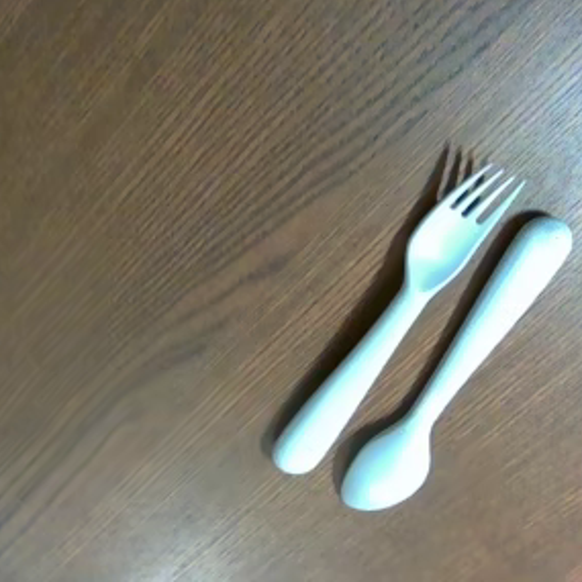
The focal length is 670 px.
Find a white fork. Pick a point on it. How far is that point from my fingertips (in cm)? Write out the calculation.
Where the fingertips would meet: pixel (231, 455), depth: about 9.5 cm
White fork: pixel (446, 241), depth: about 25.4 cm
Ahead = object depth - fingertip depth = 25.4 - 9.5 = 15.9 cm
Right of the fingertips: about 8.2 cm
Down from the fingertips: about -2.3 cm
Distance = sqrt(ahead^2 + right^2 + down^2) = sqrt(15.9^2 + 8.2^2 + (-2.3)^2) = 18.0 cm
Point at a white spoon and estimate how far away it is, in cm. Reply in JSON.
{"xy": [391, 462], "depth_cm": 28.9}
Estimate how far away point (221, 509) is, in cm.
30.9
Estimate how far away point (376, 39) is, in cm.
23.5
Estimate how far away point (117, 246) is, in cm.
26.3
